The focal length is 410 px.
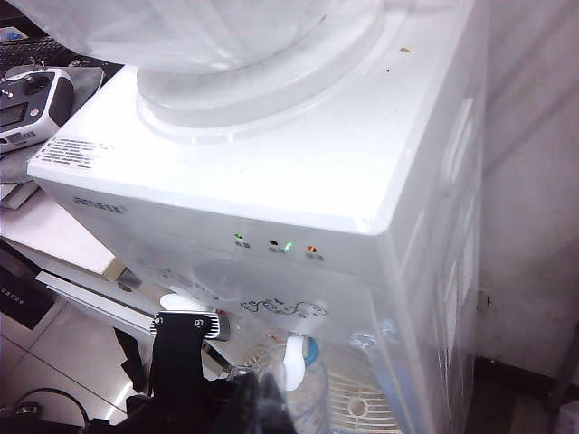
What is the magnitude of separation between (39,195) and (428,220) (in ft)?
2.216

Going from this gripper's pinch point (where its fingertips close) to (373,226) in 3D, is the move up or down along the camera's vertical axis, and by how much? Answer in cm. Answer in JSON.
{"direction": "up", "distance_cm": 3.2}

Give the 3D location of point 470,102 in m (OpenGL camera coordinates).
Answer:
(0.144, 0.093, -0.338)

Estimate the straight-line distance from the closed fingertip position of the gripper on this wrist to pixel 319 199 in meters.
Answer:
0.121

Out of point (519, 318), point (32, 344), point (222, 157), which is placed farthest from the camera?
point (32, 344)

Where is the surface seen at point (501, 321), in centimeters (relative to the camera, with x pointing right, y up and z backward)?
(39.2, -20.1, -78.4)

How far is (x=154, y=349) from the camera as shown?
13.98 inches

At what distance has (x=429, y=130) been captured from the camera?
22.7 cm

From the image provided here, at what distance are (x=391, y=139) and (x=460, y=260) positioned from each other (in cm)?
28.6

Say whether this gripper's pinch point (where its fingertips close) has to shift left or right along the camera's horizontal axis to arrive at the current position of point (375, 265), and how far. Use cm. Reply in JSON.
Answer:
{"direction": "right", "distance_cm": 5.0}

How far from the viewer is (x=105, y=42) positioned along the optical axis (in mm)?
208

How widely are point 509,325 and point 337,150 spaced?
715mm

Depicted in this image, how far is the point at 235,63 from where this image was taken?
0.254 metres

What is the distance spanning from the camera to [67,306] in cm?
165.8

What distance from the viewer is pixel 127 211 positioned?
0.930 feet

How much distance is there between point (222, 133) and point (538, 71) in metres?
0.325

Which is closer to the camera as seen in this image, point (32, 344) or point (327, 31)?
point (327, 31)

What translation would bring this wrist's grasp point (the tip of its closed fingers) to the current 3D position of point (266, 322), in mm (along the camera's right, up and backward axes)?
(-14, -51, -244)

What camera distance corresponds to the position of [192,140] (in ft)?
0.898

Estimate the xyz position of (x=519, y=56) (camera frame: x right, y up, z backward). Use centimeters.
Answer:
(21.6, 15.3, -39.7)

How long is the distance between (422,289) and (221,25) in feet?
0.678

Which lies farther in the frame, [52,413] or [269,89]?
[52,413]

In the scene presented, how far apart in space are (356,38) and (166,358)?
11.40 inches

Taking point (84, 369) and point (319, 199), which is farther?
point (84, 369)

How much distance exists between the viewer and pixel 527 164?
1.594ft

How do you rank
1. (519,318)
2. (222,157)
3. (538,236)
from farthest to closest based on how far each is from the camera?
(519,318), (538,236), (222,157)

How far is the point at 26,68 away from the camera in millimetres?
752
